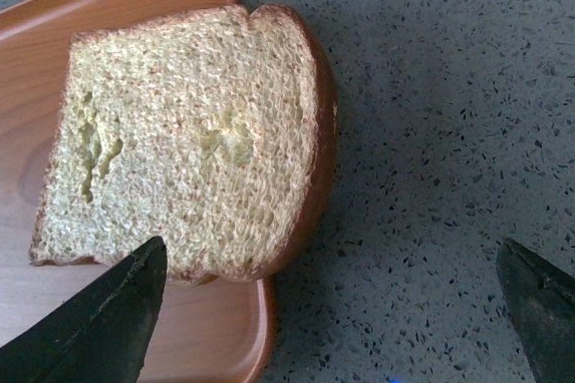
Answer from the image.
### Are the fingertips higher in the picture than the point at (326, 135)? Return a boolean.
false

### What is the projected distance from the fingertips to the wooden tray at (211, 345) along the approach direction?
roughly 2.7 centimeters

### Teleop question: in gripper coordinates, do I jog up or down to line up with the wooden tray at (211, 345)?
down

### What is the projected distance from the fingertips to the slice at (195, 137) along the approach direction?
roughly 5.5 centimeters

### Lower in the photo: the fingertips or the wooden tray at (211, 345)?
the wooden tray at (211, 345)

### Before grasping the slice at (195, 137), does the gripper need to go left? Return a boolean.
true

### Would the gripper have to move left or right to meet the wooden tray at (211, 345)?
left

